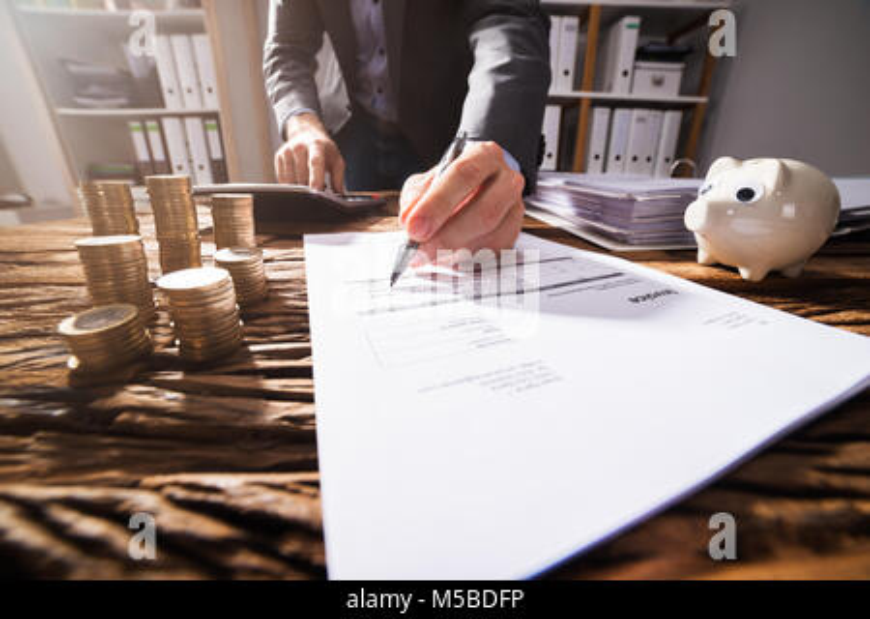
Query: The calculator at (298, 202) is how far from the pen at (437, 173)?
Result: 148 millimetres.
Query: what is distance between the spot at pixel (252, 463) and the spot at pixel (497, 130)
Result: 353 millimetres.
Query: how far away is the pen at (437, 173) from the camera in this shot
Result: 312 millimetres.
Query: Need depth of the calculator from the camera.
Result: 400 millimetres.
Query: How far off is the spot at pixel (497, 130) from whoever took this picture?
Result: 409 millimetres.
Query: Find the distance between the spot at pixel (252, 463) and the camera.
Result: 144 millimetres.
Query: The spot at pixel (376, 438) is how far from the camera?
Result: 146 millimetres.
